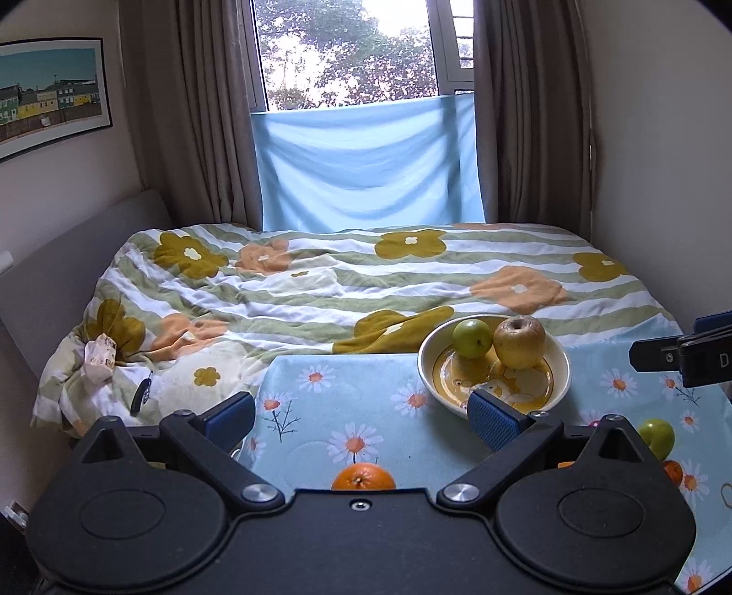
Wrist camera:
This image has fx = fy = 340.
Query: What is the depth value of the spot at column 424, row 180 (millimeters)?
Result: ~1590 mm
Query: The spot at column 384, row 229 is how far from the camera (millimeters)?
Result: ~1423 mm
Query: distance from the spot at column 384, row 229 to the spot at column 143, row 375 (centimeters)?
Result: ~107.9 cm
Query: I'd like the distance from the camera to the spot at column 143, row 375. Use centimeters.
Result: ~80.2 cm
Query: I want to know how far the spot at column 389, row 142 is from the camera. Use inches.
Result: ~59.3 in
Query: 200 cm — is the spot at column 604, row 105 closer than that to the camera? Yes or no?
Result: yes
